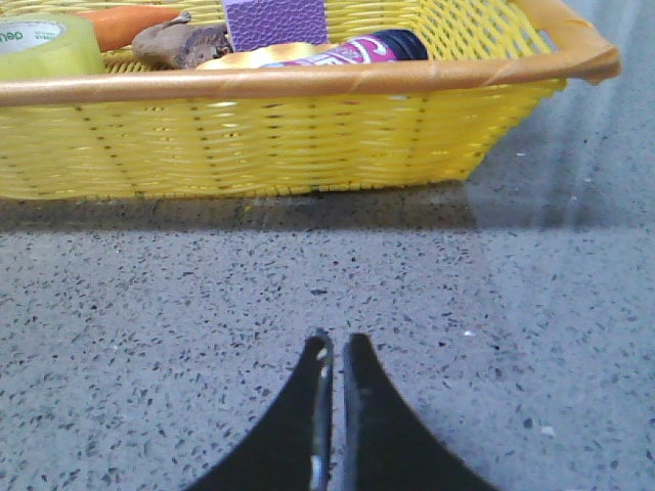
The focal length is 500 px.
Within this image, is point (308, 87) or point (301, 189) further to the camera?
point (301, 189)

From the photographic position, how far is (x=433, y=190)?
242mm

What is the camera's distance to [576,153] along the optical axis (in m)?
0.26

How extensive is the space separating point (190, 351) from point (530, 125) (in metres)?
0.23

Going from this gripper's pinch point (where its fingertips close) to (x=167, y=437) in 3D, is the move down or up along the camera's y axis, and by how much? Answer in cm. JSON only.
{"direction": "down", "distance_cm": 2.7}

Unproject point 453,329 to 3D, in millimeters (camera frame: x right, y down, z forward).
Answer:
(42, 33, 174)

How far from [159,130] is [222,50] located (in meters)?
0.16

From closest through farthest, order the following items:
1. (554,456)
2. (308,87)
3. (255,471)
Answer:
(255,471)
(554,456)
(308,87)

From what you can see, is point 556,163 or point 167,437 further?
point 556,163

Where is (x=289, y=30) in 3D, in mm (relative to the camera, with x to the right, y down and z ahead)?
(-26, -126, 309)

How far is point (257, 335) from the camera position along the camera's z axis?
0.579 feet

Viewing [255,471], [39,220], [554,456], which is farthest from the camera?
[39,220]

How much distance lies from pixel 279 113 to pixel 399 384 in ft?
0.33

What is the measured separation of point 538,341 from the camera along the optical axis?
0.552 feet

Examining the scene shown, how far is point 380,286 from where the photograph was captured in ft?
0.63

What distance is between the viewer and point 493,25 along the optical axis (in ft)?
0.81

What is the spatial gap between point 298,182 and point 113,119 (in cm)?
7.8

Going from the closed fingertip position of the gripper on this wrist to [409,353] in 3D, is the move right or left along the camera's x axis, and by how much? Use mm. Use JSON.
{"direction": "right", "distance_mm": 25}

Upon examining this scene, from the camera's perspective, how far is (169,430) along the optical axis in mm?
149

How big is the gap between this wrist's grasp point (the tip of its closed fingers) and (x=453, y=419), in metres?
0.05

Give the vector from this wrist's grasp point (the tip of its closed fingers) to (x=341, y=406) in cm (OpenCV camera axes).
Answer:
(0.1, 0.3, -1.6)

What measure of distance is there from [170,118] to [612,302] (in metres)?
0.17

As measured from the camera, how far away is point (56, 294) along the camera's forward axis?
0.20 meters

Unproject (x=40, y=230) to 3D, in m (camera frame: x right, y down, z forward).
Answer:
(-0.133, -0.002, 0.231)

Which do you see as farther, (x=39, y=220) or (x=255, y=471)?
(x=39, y=220)

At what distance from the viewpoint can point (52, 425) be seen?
0.502 ft

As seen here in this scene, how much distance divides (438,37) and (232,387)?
0.898 ft
